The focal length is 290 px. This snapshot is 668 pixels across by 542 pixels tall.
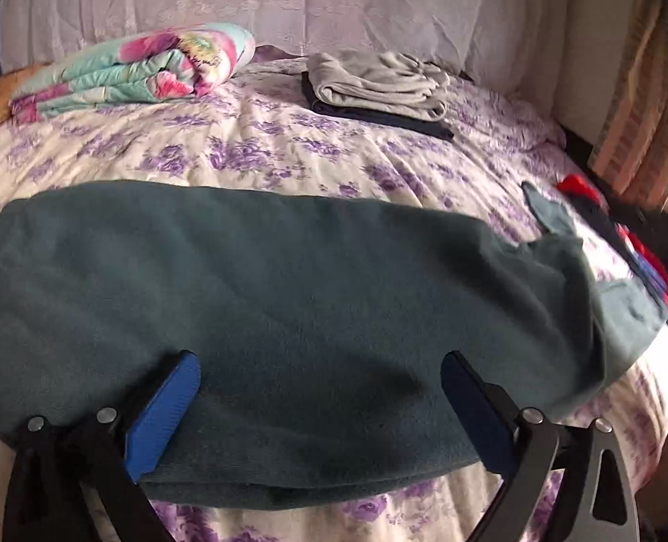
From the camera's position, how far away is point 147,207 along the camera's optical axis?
116mm

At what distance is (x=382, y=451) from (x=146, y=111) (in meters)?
0.431

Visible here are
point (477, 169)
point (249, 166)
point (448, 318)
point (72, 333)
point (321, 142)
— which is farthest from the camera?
point (477, 169)

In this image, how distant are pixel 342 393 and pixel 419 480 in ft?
0.159

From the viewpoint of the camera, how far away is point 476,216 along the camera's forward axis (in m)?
0.258

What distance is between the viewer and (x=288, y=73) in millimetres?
567

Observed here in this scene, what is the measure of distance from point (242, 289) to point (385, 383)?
74 millimetres

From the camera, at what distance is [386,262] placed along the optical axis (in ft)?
0.516

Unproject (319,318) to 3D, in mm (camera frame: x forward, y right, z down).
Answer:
(128, -6, 21)

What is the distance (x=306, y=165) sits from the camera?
25.4cm

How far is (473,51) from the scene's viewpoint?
1.980 feet

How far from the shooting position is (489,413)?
73 mm

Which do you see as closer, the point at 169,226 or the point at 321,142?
the point at 169,226

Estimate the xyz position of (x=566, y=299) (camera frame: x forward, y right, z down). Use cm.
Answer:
(16.8, 17.5, 2.1)

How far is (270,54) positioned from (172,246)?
2.546 feet

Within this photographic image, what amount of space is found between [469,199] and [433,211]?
127 millimetres

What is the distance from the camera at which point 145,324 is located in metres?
0.097

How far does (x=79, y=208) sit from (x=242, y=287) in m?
0.092

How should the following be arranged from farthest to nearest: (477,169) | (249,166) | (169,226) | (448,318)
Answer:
(477,169) > (249,166) > (448,318) > (169,226)

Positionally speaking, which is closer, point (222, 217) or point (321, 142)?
point (222, 217)

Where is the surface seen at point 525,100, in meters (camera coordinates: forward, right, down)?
(0.712, 0.662, -0.581)

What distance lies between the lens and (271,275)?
13.5cm

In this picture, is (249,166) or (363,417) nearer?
(363,417)
